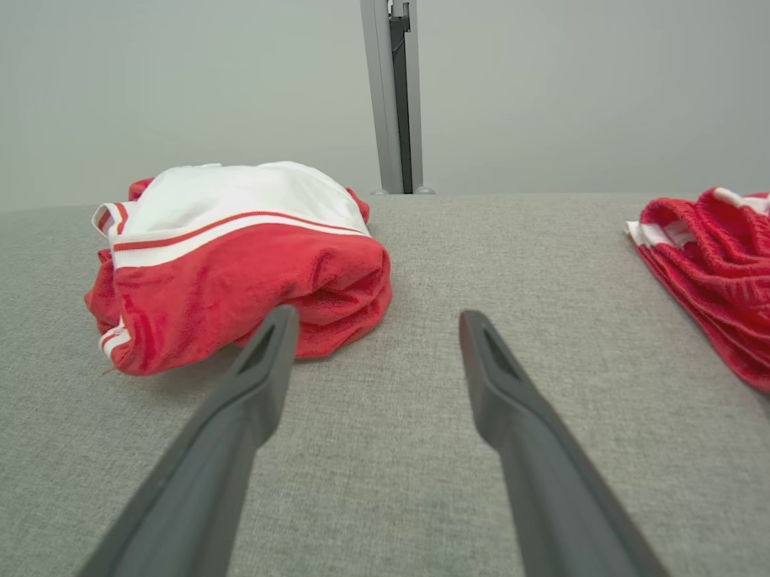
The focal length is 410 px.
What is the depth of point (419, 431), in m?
0.171
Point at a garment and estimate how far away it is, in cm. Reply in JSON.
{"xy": [240, 240], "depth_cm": 18.5}
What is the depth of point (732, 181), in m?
0.581
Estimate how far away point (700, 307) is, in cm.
19.8
